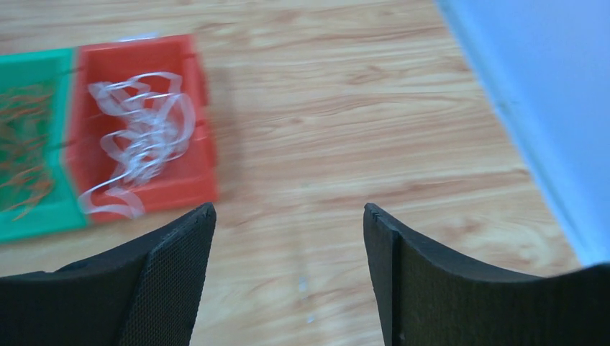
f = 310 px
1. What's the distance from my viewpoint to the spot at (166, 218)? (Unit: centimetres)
32.2 cm
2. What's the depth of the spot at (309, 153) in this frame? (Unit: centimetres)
36.4 cm
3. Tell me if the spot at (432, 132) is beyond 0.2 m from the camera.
Yes
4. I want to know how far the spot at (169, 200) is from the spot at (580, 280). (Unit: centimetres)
30.3 cm
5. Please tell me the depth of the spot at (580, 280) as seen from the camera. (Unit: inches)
1.5 in
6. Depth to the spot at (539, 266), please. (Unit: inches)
12.5 in
